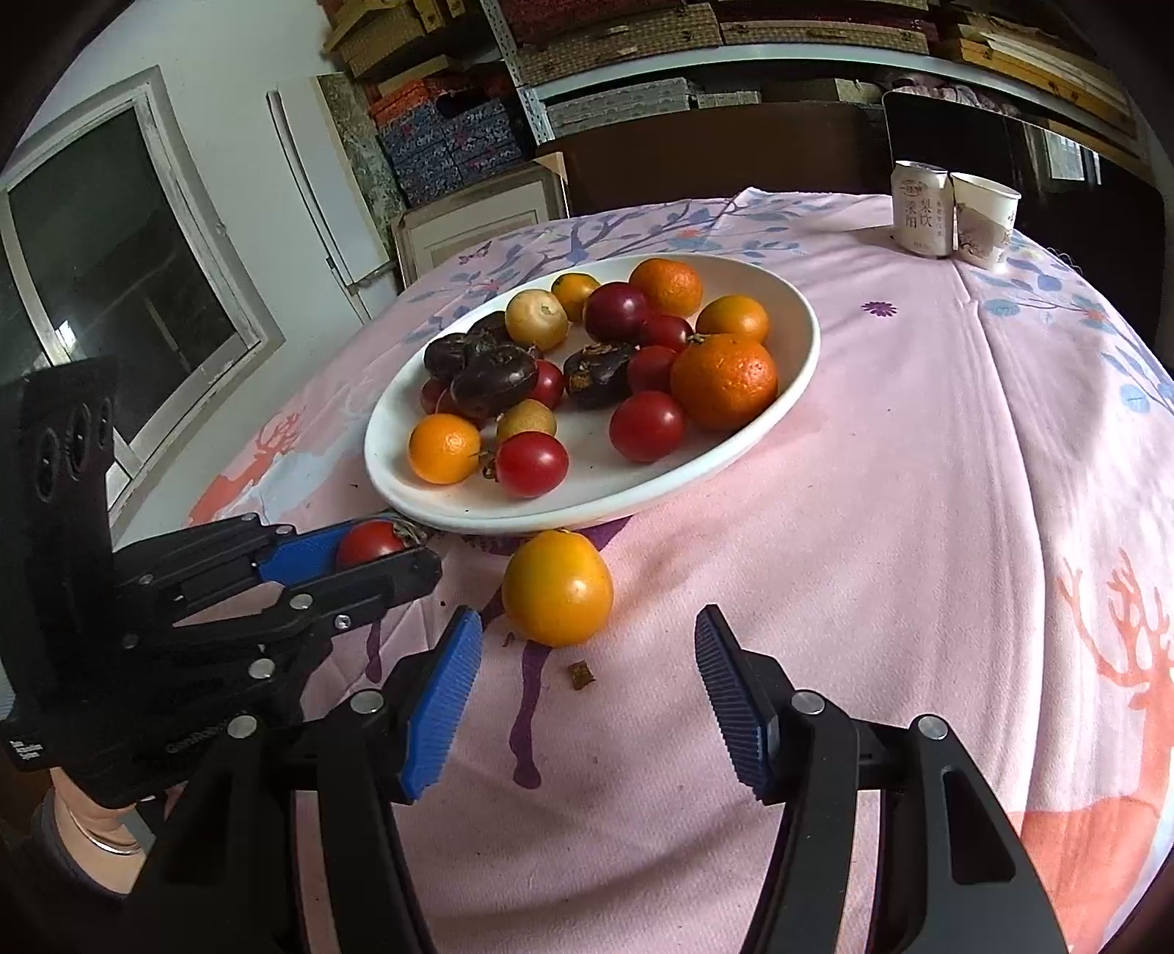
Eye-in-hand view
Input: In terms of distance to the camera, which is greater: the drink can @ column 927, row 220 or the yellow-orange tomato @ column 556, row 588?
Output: The drink can
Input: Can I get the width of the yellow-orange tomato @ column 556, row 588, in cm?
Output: 3.5 centimeters
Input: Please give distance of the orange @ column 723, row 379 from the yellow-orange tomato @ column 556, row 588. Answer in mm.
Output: 102 millimeters
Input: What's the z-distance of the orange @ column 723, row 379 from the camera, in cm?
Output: 16.8 centimeters
